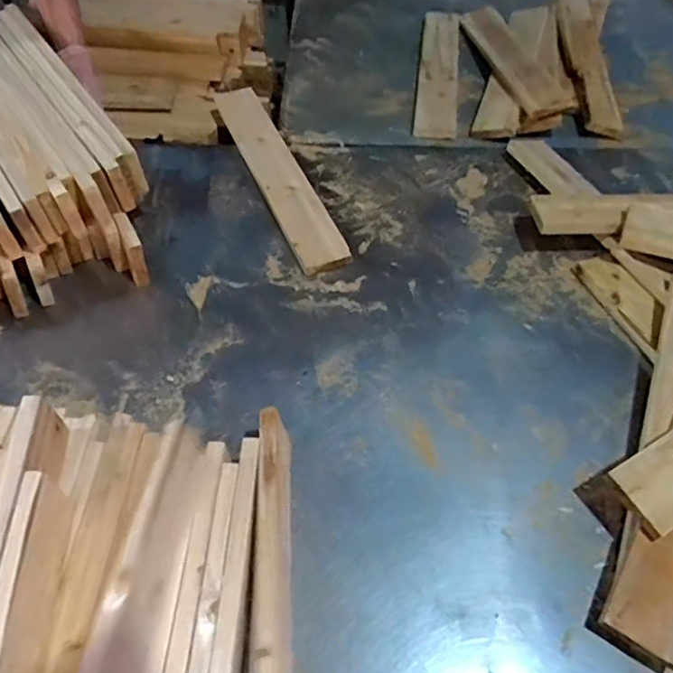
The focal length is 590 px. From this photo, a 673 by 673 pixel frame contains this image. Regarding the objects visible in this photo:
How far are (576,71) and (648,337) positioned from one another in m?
0.78

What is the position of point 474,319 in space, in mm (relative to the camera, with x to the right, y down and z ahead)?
(211, -26, 894)

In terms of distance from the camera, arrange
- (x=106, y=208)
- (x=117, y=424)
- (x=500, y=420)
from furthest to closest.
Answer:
(x=106, y=208) > (x=500, y=420) > (x=117, y=424)

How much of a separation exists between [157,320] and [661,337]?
0.74 metres

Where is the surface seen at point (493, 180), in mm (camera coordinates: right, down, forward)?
(298, -296, 1111)

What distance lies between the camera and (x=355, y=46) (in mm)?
1513

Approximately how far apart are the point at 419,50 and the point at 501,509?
1.20m

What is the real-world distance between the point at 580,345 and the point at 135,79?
1132mm

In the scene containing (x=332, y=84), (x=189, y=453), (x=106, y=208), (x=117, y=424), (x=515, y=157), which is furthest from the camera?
(x=332, y=84)

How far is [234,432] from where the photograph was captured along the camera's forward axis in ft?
2.51

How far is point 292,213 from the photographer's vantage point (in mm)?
1019

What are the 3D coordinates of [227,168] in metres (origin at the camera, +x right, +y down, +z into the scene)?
(-0.207, -0.318, 1.112)

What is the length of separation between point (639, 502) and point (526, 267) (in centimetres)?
43.6

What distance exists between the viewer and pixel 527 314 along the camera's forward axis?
0.90 metres

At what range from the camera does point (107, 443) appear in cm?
66.7

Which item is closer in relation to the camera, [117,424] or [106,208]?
[117,424]

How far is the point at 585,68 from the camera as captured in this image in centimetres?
133.3

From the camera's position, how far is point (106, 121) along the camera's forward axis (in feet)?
2.99

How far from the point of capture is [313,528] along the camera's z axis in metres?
0.68

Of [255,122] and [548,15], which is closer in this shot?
[255,122]

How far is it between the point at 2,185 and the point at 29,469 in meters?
0.47

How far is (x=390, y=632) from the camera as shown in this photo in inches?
24.31

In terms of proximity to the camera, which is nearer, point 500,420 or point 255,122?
point 500,420
